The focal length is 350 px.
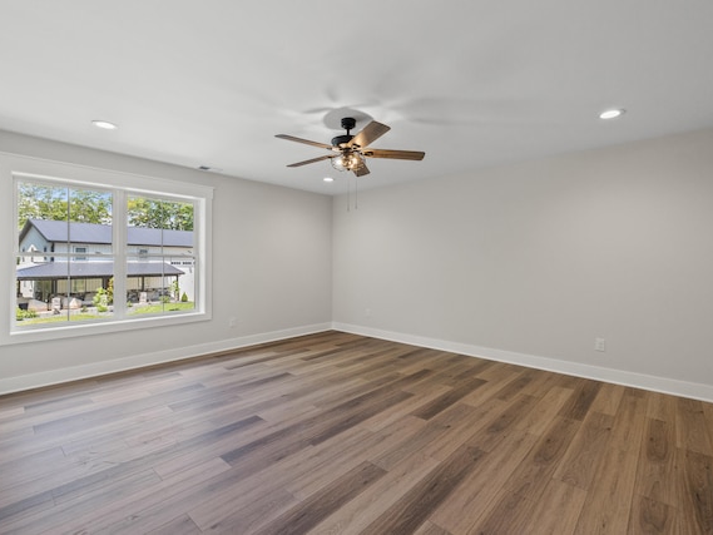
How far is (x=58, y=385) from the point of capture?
3.64 meters

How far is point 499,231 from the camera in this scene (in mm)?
4523

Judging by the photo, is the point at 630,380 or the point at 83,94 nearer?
the point at 83,94

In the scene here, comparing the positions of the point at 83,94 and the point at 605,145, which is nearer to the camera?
the point at 83,94

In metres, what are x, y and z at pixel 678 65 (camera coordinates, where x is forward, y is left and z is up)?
(2.17, -2.03, 1.27)

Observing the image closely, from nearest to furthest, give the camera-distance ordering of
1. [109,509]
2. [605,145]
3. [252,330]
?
[109,509] → [605,145] → [252,330]

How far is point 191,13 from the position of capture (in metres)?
1.81

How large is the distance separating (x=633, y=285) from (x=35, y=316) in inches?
245

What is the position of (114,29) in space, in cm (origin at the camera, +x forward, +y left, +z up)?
(195, 132, 130)

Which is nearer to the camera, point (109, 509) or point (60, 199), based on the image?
point (109, 509)

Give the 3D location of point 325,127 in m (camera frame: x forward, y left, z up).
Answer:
(3.23, 0.29, 1.29)

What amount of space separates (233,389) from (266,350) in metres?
1.51

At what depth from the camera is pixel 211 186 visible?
16.1 ft

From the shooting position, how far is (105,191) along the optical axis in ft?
13.6

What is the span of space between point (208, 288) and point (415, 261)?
3.02m

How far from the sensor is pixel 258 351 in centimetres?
496

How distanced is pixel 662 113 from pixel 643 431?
2.56m

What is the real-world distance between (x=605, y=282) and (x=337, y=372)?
122 inches

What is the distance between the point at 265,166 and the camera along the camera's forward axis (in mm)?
4552

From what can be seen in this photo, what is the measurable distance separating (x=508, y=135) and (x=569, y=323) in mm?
2225

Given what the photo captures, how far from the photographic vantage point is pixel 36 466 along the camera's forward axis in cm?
221

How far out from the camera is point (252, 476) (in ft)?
6.83

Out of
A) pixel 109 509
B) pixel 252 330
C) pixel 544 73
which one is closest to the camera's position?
pixel 109 509
